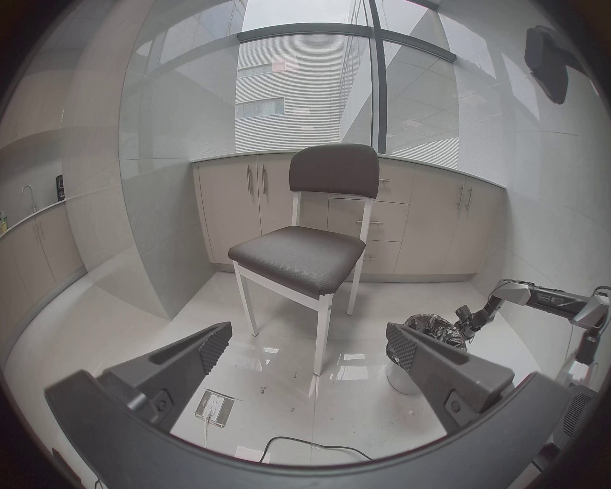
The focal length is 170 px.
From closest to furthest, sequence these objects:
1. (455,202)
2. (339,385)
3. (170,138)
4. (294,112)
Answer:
(339,385) → (170,138) → (455,202) → (294,112)

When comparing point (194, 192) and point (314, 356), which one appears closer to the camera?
point (314, 356)

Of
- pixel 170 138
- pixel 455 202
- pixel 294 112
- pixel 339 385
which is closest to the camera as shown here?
pixel 339 385

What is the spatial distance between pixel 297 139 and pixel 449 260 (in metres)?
1.441

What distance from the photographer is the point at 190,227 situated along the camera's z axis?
84.3cm

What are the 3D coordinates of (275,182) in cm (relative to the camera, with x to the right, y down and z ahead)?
(-15.5, -32.1, 81.3)

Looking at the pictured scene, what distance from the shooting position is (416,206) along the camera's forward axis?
0.788 m

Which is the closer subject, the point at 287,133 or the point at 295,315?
the point at 295,315

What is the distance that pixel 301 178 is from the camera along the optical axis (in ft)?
2.259

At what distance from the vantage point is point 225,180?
82.1 cm

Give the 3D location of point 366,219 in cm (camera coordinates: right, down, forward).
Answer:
(23.8, -9.6, 61.4)

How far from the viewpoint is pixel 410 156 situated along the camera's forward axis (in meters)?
1.056

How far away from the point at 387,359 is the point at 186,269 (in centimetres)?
112.6

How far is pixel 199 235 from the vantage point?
0.931 m

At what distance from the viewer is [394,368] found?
1.715ft

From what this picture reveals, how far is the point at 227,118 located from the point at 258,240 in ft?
3.847

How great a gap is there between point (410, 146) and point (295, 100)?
0.970m

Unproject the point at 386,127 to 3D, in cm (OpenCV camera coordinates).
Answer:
(60.2, -86.5, 98.3)

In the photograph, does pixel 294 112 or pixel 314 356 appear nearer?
pixel 314 356

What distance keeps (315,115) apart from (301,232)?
3.433 feet

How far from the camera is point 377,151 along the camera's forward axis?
1066mm

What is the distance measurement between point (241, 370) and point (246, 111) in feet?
5.677

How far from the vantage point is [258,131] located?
1167 mm
